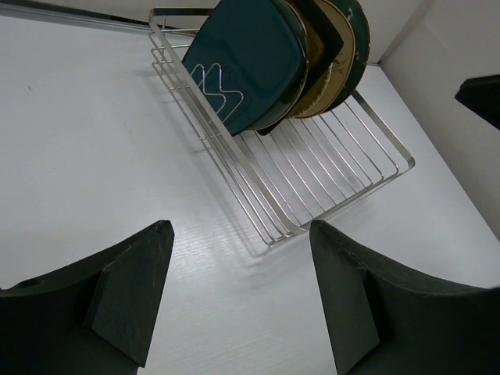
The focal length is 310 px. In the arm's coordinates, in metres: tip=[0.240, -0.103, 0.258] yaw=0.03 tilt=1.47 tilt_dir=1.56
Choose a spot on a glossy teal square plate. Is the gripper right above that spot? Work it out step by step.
Glossy teal square plate: pixel (245, 37)
Where the gripper would land: (165, 319)
Offset right in the image ≈ 0.040 m
Offset up in the image ≈ 0.358 m
Image right, in the arm's axes = (cos(yaw), sin(yaw)) = (cos(0.03), sin(0.03)) = (1.000, 0.030)
Image up, in the arm's axes = (-sin(yaw), cos(yaw)) = (-0.030, 1.000)
Move = offset right × image right + offset up × image up = 0.040 × (1.000, 0.030) + 0.358 × (-0.030, 1.000) = (0.029, 0.359) m
Goal = tip + move = (0.240, -0.103) + (0.029, 0.359) = (0.269, 0.256) m
Length of the move = √(0.029² + 0.359²) = 0.360 m
Lined up (within 0.02 m)? 0.360 ≥ 0.02, so no
